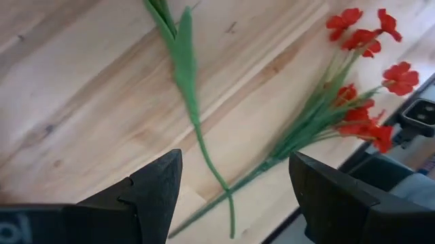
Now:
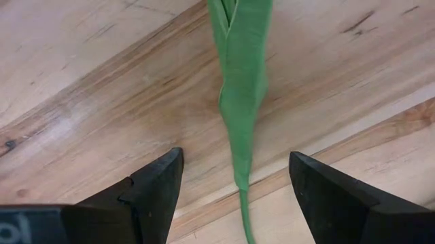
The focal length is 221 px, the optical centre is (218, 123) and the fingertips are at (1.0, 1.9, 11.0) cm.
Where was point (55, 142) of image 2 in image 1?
[79, 121]
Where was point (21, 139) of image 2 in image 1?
[57, 123]
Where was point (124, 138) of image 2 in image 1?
[124, 108]
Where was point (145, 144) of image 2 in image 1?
[137, 110]
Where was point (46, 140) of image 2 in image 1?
[73, 121]
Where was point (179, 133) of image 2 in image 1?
[156, 99]
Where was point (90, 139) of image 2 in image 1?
[102, 114]
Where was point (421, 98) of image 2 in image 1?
[270, 59]
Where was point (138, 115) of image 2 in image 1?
[130, 93]
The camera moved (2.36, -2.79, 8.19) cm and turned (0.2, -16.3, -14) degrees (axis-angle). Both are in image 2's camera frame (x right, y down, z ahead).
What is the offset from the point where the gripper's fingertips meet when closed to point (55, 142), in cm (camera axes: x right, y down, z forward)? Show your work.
Match in image 1: (79, 121)
Lens distortion: small
Without the rotation = (79, 121) rotated by (-0.2, 16.3, 14) degrees = (158, 99)
Disparity in x = 158 − 55 = 103 px
Pixels from centre = 158 − 218 = -60 px
Depth = (focal length × move right − pixels from centre × move ahead) ÷ disparity = (221 × 2.36 − (-60) × 8.19) ÷ 103 = (521.56 − (-491.4)) ÷ 103 = 1012.96 ÷ 103 = 9.8 cm
Right of the camera ≈ -7.4 cm
Down from the camera ≈ 0.9 cm
From the fingertips = (right, down, depth) − fingertips = (-7.4, 0.9, 9.8) − (1.0, 1.9, 11.0) = (-8.4, -1.0, -1.2) cm
Between the fingers? no
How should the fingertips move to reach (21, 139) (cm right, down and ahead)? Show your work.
Match in image 1: (57, 123)
Lens distortion: small
Without the rotation = (57, 123) rotated by (-0.2, 16.3, 14) degrees = (142, 97)
Disparity in x = 142 − 21 = 121 px
Pixels from centre = 142 − 218 = -76 px
Depth = (focal length × move right − pixels from centre × move ahead) ÷ disparity = (221 × 2.36 − (-76) × 8.19) ÷ 121 = (521.56 − (-622.44)) ÷ 121 = 1144 ÷ 121 = 9.5 cm
Right of the camera ≈ -8.7 cm
Down from the camera ≈ 0.7 cm
From the fingertips = (right, down, depth) − fingertips = (-8.7, 0.7, 9.5) − (1.0, 1.9, 11.0) = (-9.7, -1.2, -1.5) cm
Between the fingers? no
